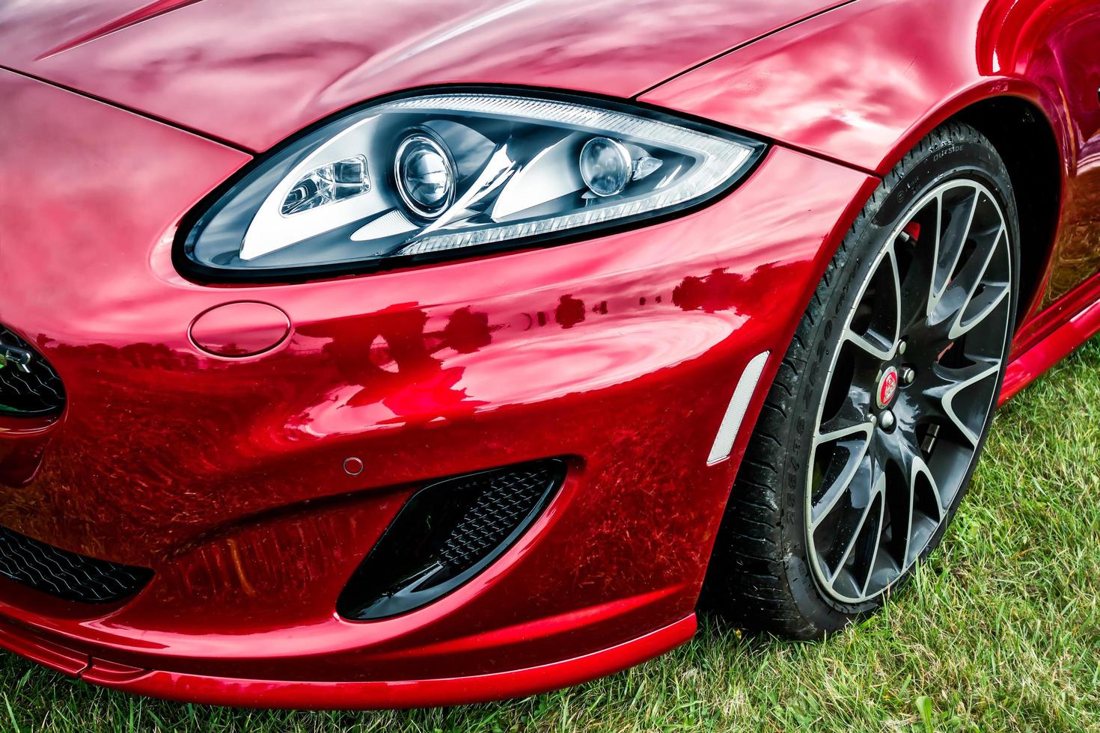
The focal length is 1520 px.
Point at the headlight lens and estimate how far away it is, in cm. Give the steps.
Position in the image: (460, 182)
Edge pixels: (196, 221), (759, 142)
Span in the image = sqrt((759 - 196)^2 + (221 - 142)^2) = 569 px
Real span ≈ 62.5 cm
Distance from the camera = focal length * real span / span in the image = 1520 * 62.5 / 569 = 167.0 cm
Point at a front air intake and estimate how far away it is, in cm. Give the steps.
Position in the image: (449, 538)
Edge pixels: (339, 612), (561, 461)
Span in the image = sqrt((561 - 339)^2 + (612 - 461)^2) = 268 px
Real span ≈ 30.2 cm
Distance from the camera = focal length * real span / span in the image = 1520 * 30.2 / 268 = 171.3 cm
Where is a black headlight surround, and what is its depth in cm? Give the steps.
Position in the image: (321, 129)
Edge pixels: (176, 234), (765, 142)
Span in the image = sqrt((765 - 176)^2 + (234 - 142)^2) = 596 px
Real span ≈ 65.0 cm
Distance from the camera = focal length * real span / span in the image = 1520 * 65.0 / 596 = 165.8 cm
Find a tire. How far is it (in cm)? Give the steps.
Position in the image: (837, 386)
Edge pixels: (776, 632), (987, 140)
Span in the image = sqrt((987 - 776)^2 + (632 - 140)^2) = 535 px
Real span ≈ 71.3 cm
Distance from the camera = focal length * real span / span in the image = 1520 * 71.3 / 535 = 202.6 cm
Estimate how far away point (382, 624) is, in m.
1.711
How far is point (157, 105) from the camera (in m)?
1.712
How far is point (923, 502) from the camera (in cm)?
221.2
